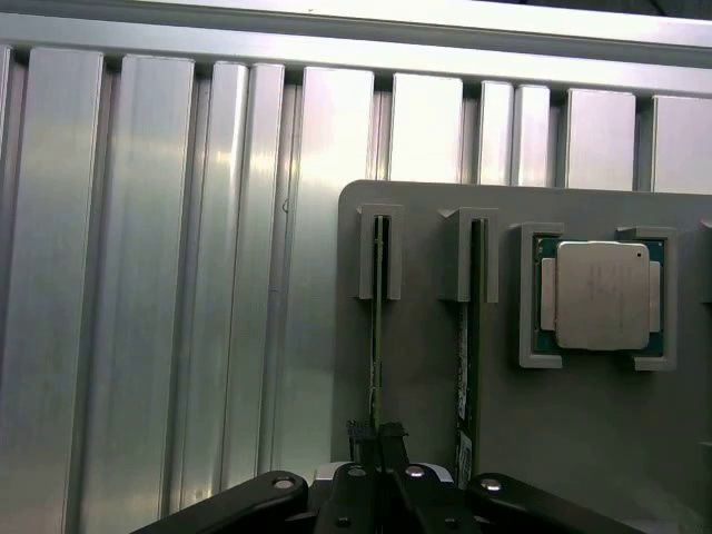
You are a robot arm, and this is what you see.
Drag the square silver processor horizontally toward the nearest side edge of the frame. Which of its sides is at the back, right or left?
Left.
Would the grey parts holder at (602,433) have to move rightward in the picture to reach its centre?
No.
